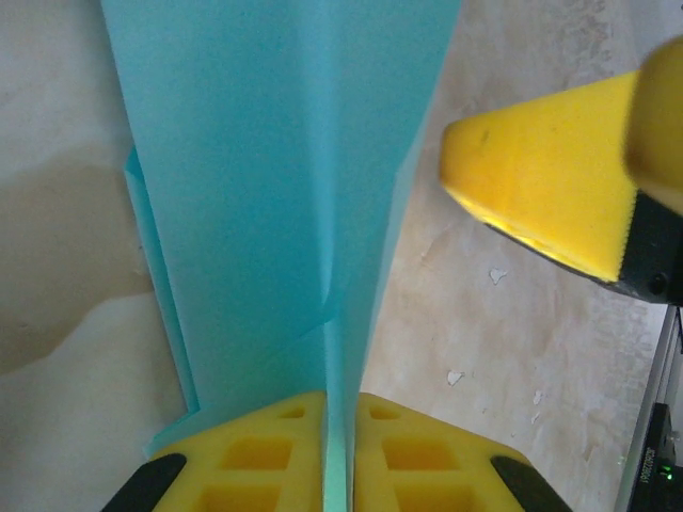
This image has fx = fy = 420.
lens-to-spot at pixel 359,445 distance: 6.9cm
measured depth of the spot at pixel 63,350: 6.7cm
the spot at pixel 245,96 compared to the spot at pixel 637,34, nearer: The spot at pixel 245,96
